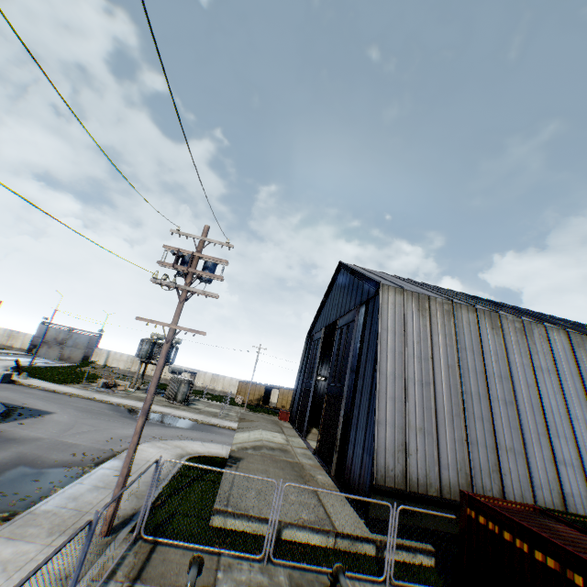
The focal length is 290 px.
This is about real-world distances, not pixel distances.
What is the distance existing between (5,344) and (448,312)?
7128cm

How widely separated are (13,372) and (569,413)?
4076 cm

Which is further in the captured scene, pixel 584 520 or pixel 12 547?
pixel 584 520

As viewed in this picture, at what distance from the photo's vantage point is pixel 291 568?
28.3ft

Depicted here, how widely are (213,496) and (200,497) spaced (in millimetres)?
699

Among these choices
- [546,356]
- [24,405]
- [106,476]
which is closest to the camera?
[106,476]

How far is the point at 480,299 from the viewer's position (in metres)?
25.0

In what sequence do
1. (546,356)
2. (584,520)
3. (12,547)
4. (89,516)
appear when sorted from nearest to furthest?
(12,547) < (89,516) < (584,520) < (546,356)

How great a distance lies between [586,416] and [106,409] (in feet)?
105

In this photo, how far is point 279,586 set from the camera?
7758mm

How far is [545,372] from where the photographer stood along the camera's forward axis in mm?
15727

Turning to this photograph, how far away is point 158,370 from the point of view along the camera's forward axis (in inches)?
372

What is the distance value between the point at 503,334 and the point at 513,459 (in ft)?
20.6

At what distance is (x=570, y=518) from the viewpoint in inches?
376

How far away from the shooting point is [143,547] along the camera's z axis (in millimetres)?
8109

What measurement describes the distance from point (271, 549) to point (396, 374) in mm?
8683

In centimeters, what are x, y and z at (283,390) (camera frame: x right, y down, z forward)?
(-159, 1602, 4859)

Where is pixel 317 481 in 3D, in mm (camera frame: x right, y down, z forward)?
(1293, 9980, 15617)

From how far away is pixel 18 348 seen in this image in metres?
53.0

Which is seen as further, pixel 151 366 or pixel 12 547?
pixel 151 366

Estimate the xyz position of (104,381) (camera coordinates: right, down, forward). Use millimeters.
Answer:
(-21194, 9802, 32844)

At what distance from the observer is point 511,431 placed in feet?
45.4
